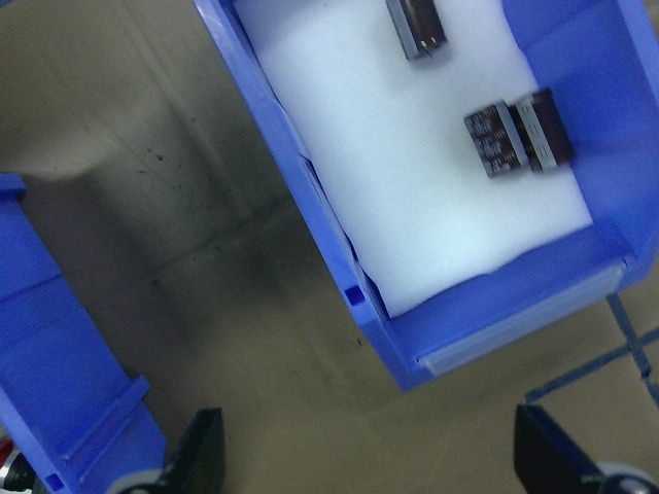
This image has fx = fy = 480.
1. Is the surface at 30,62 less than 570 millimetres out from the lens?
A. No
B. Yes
B. Yes
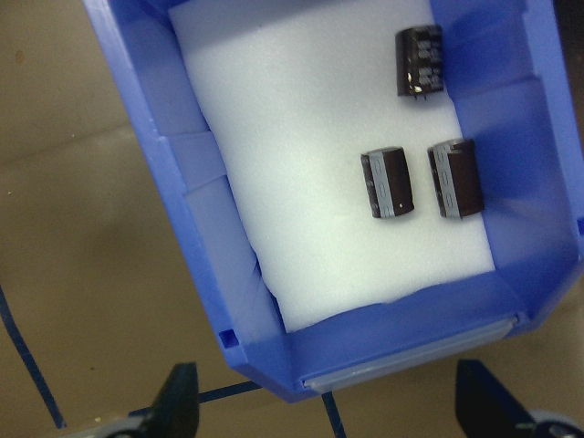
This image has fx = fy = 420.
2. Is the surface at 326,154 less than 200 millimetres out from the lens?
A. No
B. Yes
A. No
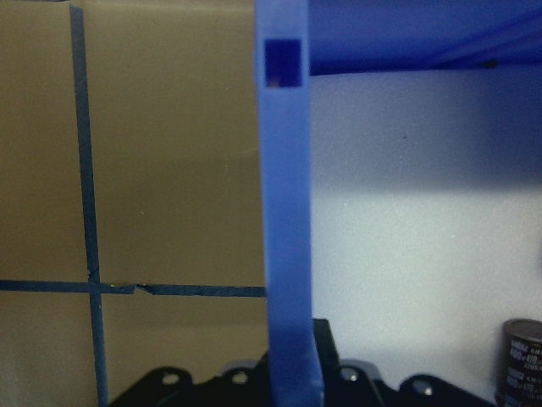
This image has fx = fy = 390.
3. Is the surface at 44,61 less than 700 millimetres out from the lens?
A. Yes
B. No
A. Yes
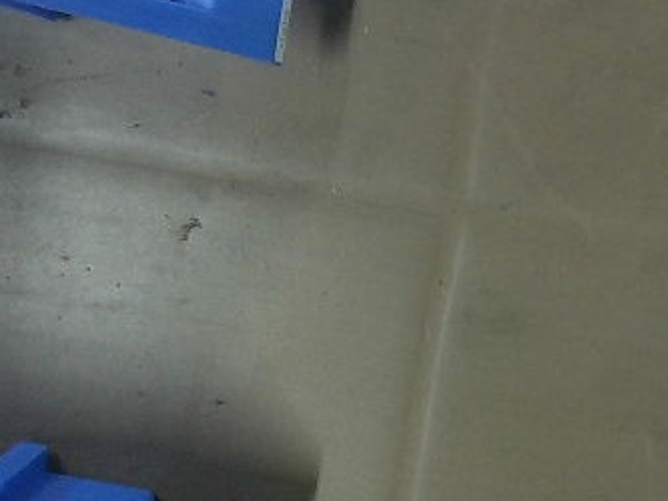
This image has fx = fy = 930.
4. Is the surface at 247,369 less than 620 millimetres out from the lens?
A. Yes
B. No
A. Yes
